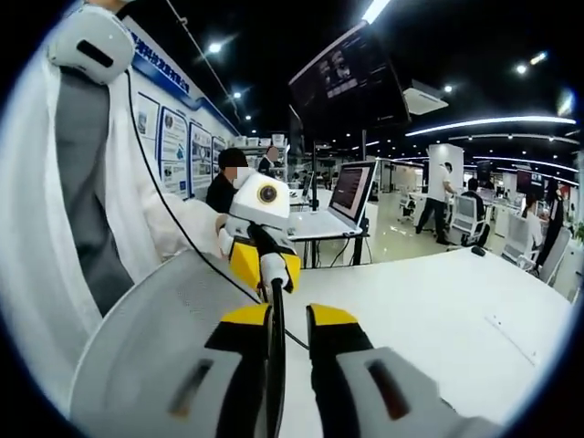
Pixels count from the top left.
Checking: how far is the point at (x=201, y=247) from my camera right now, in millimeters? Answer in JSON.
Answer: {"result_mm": 283}
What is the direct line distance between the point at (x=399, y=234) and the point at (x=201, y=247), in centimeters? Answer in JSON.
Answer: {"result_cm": 369.1}
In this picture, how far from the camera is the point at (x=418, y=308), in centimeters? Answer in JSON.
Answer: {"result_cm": 39.7}
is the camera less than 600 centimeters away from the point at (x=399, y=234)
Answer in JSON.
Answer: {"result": true}
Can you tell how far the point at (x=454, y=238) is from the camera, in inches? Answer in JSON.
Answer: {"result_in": 96.2}
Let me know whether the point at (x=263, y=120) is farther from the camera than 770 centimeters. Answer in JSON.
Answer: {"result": false}
